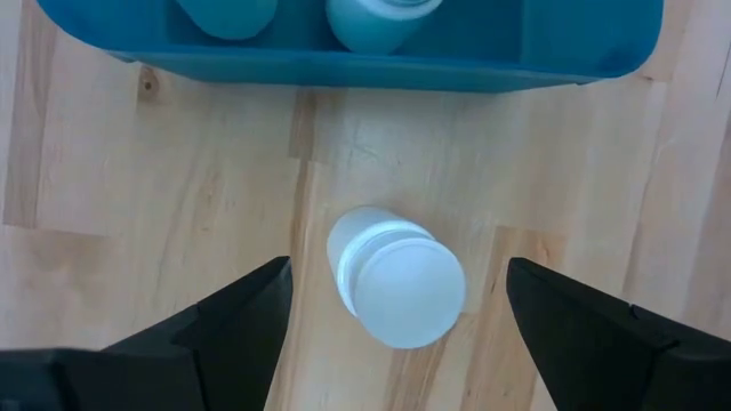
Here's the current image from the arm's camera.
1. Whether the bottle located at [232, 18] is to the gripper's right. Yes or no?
No
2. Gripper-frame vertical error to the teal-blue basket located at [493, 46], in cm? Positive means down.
-7.0
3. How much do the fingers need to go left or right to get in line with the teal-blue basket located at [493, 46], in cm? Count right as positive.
5.8
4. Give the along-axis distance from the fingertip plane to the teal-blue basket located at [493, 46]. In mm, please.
122
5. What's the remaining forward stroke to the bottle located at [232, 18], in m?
0.069
